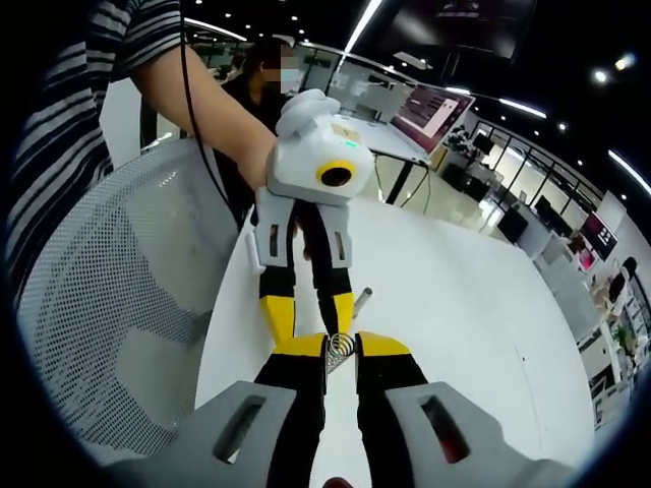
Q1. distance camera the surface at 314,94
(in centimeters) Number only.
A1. 13.0

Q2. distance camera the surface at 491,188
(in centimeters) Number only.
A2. 418.9

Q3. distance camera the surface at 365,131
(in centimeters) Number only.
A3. 59.5

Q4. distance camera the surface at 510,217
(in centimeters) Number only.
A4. 345.7

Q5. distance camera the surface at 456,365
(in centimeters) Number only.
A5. 25.5

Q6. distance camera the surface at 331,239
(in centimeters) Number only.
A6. 18.2

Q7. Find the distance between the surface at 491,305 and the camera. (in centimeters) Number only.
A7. 39.3

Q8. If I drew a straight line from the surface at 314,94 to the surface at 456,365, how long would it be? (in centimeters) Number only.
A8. 38.4

